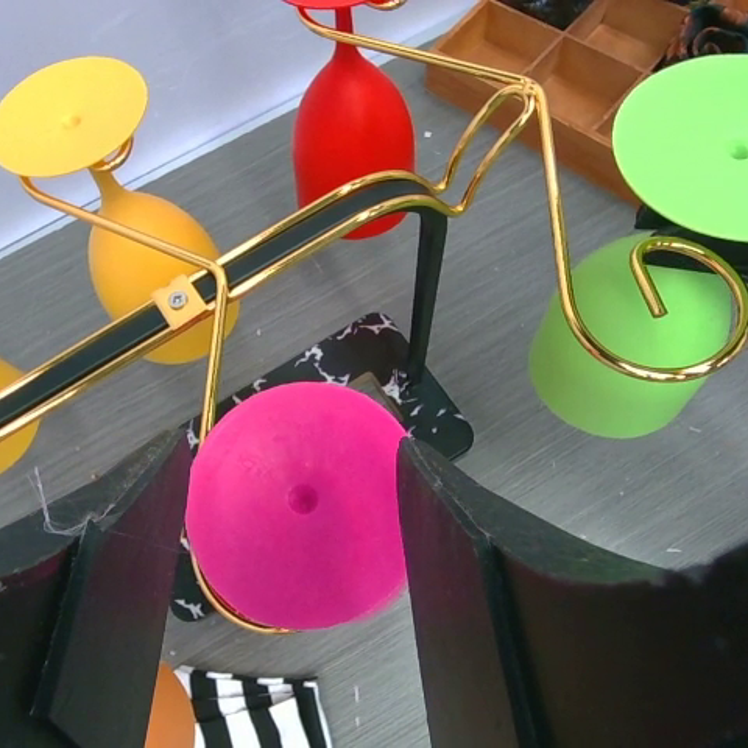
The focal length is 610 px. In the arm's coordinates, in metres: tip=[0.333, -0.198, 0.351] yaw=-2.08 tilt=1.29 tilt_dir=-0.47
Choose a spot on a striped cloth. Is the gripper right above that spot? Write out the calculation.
Striped cloth: pixel (242, 712)
Where the gripper would land: (310, 486)
Gap right in the picture ≈ -0.080 m
Gap up in the picture ≈ -0.090 m
Picture right, in the arm's axes = (cos(yaw), sin(yaw)) = (cos(-2.08), sin(-2.08)) = (-0.487, -0.873)
Picture up, in the arm's axes = (-sin(yaw), cos(yaw)) = (0.873, -0.487)
Move = gap right * picture right + gap up * picture up = -0.080 * (-0.487, -0.873) + (-0.090) * (0.873, -0.487) = (-0.040, 0.114) m
Goal = tip + move = (0.333, -0.198) + (-0.040, 0.114) = (0.293, -0.084) m
Distance to move = sqrt((-0.040)^2 + 0.114^2) = 0.121 m
Lined up (within 0.02 m)? 0.121 >= 0.02, so no
